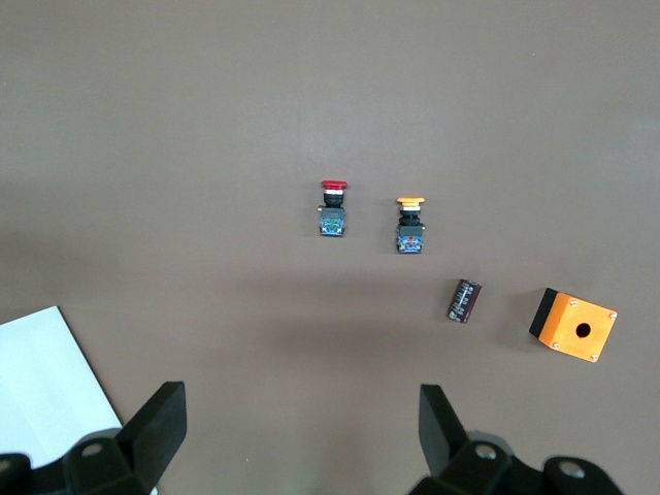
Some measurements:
A straight line from the surface at 48,302 to the surface at 92,391 would be 15.6 cm long.
The distance from the camera to the surface at 92,320 is 62.8 cm.
In this image, the depth of the surface at 85,385 is roughly 61.2 cm.
Comparing the surface at 110,480 with the surface at 215,345, the object at greater depth is the surface at 215,345.
The range from the camera to the surface at 58,332 is 60.3 cm.
The camera is separated from the surface at 92,391 by 62.0 cm.
The camera depth at the surface at 48,302 is 62.5 cm.
A string stretched from the surface at 92,320 to the surface at 215,345 would measure 19.9 cm.
